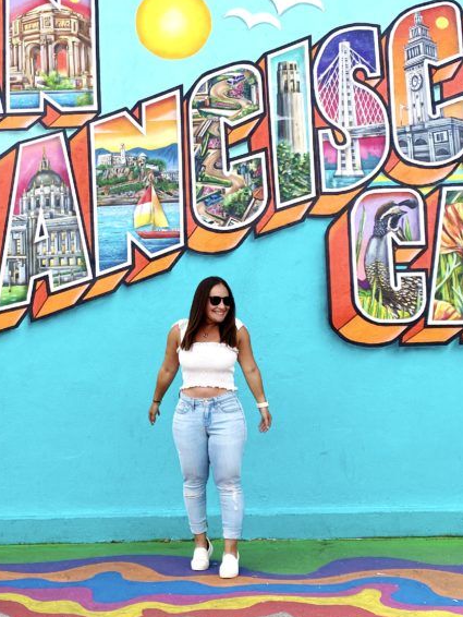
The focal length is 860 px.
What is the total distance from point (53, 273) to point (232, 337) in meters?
1.59

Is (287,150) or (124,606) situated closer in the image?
(124,606)

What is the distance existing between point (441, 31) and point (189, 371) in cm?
328

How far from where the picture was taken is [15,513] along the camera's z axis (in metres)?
6.09

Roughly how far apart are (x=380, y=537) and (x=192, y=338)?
6.71 feet

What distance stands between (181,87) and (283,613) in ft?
12.2

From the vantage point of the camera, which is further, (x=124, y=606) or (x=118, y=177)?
(x=118, y=177)

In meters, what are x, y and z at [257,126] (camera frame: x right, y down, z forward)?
(0.19, -1.35, 6.37)

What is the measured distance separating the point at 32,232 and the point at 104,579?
2.49 metres

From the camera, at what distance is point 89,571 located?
17.7 feet

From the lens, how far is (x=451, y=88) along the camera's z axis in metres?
6.45

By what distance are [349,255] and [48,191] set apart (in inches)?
88.6

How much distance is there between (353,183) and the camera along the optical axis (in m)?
6.36

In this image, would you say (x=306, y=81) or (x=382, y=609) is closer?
(x=382, y=609)

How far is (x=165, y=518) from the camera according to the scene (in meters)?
6.07

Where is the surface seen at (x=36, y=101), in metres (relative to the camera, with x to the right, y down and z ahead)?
(-1.47, -1.55, 6.33)

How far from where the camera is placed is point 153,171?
6296 millimetres

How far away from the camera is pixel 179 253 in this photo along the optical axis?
623cm

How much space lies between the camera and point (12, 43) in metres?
6.39

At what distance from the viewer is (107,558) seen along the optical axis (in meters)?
5.69

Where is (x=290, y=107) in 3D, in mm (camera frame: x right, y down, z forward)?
(438, -1502, 6407)
